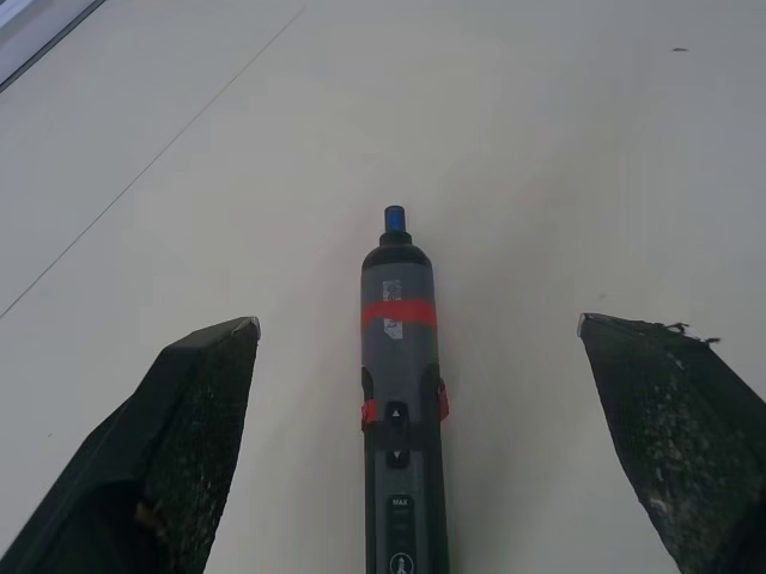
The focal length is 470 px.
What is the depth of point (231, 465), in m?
0.085
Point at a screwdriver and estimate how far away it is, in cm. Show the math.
Pixel: (401, 394)
Edge pixels: (362, 390), (445, 389)
Apparent size = √((445 − 362)² + (390 − 389)²) = 83 px
Real size ≈ 3.0 cm
Depth = focal length × real size ÷ apparent size = 470 × 3.0 ÷ 83 = 17.0 cm
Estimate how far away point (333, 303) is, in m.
0.207
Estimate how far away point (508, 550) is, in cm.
15.6
